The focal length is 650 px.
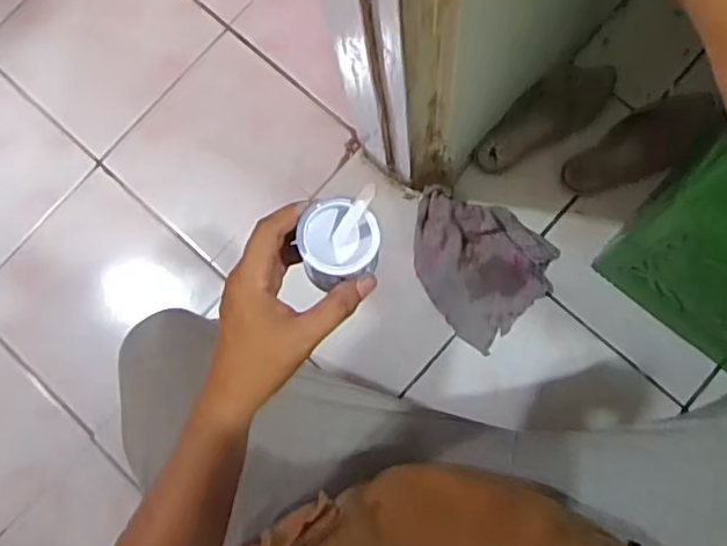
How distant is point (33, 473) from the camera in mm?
994

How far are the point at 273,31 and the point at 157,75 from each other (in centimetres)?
20.4

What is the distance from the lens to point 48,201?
1056 mm

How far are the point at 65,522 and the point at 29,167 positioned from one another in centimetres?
55.5

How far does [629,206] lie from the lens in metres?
0.919

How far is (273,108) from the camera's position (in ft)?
3.431

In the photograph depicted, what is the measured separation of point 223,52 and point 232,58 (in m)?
0.019

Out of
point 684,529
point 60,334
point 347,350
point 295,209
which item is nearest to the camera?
point 295,209

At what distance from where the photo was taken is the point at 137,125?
1.065 metres

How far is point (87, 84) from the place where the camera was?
1078 mm

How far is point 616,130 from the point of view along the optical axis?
3.017ft

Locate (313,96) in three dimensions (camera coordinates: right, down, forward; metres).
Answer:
(-0.078, -0.276, 1.030)

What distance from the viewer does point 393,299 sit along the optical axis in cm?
94.8

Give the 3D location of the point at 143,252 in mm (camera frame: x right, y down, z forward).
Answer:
(-346, -33, 1030)

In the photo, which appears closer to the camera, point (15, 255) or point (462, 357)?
point (462, 357)

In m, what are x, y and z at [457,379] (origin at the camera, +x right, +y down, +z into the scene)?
(0.136, 0.154, 0.946)

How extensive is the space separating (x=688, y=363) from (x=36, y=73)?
3.628ft

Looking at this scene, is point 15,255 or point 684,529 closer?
point 684,529

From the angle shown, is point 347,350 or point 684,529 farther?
point 347,350

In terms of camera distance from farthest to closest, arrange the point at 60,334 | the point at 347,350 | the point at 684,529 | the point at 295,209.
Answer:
the point at 60,334, the point at 347,350, the point at 684,529, the point at 295,209

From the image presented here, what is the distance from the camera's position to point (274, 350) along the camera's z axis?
1.454 feet

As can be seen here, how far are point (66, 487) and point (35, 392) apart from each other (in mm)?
155

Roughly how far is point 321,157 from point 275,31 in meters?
0.219
